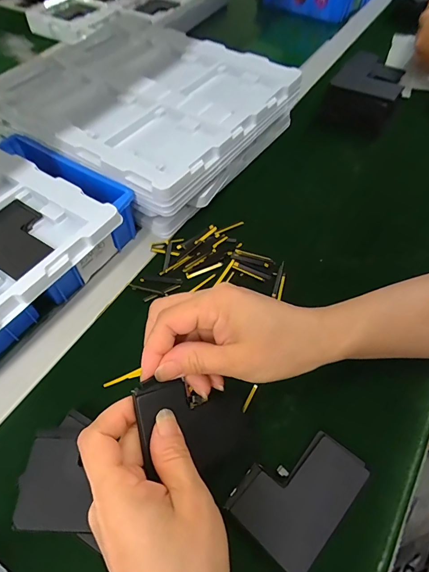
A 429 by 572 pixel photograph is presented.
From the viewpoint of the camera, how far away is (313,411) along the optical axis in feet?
0.966

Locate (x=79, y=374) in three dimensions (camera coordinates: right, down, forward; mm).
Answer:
(-122, 80, 314)

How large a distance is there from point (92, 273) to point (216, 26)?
89.1 cm

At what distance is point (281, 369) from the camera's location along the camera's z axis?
8.64 inches

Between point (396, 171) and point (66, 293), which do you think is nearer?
point (66, 293)

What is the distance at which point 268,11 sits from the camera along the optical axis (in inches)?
34.72

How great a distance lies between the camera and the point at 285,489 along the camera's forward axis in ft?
0.822

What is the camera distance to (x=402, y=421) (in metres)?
0.289

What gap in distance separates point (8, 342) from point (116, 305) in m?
0.104

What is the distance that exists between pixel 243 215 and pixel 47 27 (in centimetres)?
65.3

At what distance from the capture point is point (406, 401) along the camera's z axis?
0.981 feet

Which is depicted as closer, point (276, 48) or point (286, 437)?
point (286, 437)

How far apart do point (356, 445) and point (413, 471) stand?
0.042m

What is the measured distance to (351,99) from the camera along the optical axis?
49.6 centimetres

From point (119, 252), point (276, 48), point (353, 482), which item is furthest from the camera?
point (276, 48)

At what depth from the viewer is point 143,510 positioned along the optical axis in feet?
0.546

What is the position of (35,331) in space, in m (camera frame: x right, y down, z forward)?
(-0.179, 0.046, 0.348)

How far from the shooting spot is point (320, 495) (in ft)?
0.812

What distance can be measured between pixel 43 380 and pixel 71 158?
24.2cm

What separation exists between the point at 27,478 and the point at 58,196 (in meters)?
0.247

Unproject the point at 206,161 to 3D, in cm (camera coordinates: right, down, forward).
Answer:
(-0.9, -13.2, 38.8)

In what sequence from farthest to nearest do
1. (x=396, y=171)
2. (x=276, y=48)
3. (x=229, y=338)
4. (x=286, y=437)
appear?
(x=276, y=48) > (x=396, y=171) > (x=286, y=437) > (x=229, y=338)

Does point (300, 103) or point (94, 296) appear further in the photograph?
point (300, 103)
